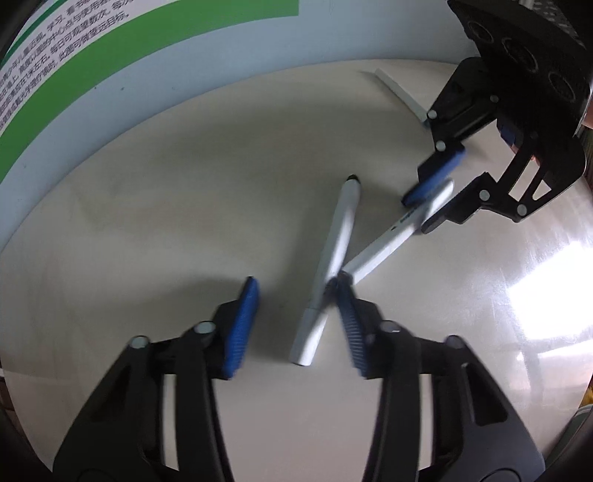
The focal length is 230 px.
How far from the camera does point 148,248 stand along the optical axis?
16.8 centimetres

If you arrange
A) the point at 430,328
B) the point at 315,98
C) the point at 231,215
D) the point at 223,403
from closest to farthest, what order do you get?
1. the point at 223,403
2. the point at 430,328
3. the point at 231,215
4. the point at 315,98

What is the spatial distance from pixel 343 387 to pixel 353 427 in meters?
0.035

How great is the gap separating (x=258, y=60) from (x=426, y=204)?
0.289 metres

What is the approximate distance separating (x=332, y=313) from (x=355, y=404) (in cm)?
7.1

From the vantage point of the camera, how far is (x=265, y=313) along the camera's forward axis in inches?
6.03

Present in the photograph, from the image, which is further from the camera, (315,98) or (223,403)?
(315,98)

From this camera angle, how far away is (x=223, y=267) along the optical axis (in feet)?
0.545

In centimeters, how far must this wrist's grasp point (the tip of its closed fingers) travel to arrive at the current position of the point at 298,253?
5.0

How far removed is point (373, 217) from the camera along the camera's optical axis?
18.6cm

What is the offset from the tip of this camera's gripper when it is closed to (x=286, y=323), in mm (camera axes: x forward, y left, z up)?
(20, 9, -23)

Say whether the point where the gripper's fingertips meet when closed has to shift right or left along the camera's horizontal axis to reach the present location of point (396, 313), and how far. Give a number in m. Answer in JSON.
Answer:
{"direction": "right", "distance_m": 0.072}

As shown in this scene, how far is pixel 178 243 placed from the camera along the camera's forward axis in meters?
0.172

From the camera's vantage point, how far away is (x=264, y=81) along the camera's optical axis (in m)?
0.282

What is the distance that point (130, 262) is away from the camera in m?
0.162

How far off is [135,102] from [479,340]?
0.475 meters

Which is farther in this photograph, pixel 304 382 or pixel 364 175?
pixel 364 175

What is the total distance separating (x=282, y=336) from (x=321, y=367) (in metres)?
0.035

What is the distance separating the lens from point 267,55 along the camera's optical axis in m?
0.245

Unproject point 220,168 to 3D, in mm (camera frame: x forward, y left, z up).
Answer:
(207, 78, 69)

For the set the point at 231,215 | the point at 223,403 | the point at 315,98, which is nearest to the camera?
the point at 223,403

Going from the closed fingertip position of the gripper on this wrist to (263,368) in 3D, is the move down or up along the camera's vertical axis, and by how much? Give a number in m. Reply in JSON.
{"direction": "down", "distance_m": 0.052}

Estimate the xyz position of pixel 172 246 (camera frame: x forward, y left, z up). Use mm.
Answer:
(171, 107, -6)

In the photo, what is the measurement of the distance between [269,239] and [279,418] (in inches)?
5.33

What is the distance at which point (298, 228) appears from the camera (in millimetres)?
183

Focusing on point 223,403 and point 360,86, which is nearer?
point 223,403

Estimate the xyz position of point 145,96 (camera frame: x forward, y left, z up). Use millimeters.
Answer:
(214, 213, 195)
